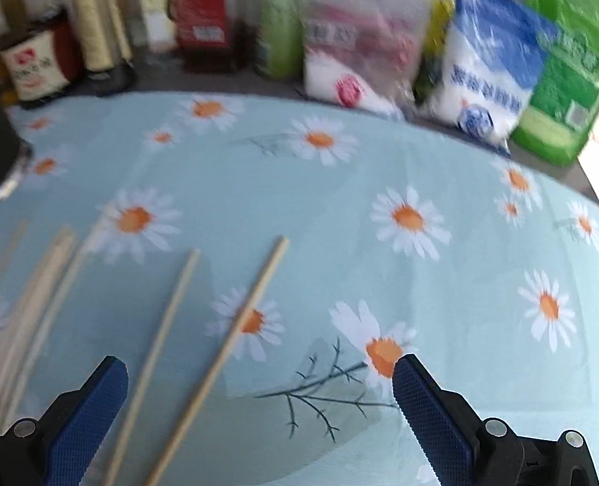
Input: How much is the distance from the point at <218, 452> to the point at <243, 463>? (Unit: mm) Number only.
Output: 13
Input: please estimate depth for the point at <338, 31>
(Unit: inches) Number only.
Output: 9.7
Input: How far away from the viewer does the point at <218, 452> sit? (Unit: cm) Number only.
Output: 12.6
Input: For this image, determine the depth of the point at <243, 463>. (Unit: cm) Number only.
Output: 12.4
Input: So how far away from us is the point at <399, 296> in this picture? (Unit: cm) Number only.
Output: 18.5
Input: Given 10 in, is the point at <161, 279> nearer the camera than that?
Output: yes
